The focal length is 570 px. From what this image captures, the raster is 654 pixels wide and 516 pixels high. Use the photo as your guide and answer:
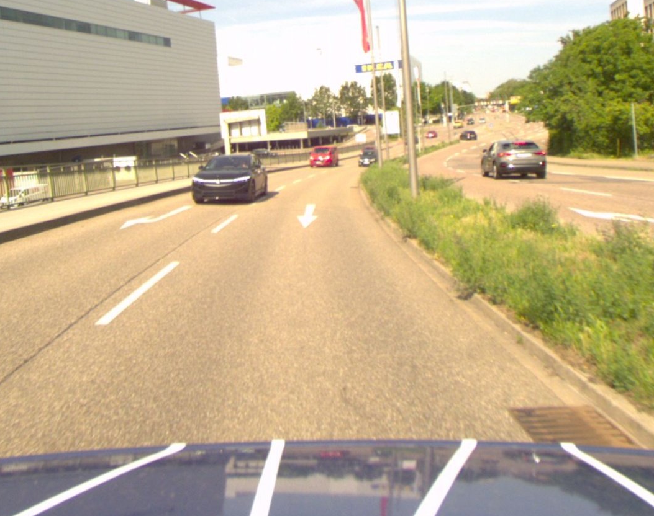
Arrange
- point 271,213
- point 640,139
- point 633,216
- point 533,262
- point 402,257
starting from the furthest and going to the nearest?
1. point 640,139
2. point 271,213
3. point 633,216
4. point 402,257
5. point 533,262

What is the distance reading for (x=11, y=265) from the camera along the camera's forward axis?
8548 millimetres

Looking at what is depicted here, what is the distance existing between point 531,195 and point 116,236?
39.1 ft

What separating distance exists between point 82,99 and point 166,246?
2916 inches

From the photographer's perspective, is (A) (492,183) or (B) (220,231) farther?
(A) (492,183)

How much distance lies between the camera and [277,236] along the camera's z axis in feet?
36.5

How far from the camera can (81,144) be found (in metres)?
67.4

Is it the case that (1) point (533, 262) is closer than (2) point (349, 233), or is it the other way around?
(1) point (533, 262)

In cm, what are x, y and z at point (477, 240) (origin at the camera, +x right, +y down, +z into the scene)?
(224, -31, 896)

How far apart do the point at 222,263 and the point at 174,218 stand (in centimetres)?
618

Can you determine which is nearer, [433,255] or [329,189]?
[433,255]

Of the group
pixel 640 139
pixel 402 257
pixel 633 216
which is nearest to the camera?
pixel 402 257

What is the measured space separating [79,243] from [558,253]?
827 centimetres

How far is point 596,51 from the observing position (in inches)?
2096

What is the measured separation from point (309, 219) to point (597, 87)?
146ft

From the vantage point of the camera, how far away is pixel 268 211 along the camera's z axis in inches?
617

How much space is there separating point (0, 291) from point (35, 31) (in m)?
72.3

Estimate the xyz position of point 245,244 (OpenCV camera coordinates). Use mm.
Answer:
(-1559, -275, 10413)

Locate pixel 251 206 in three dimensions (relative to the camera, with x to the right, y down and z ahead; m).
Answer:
(-2.40, -1.60, 17.13)

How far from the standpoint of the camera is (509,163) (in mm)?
20297

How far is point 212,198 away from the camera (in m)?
16.7

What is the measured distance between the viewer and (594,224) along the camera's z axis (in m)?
10.7

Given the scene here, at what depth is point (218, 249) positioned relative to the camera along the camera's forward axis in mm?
9885
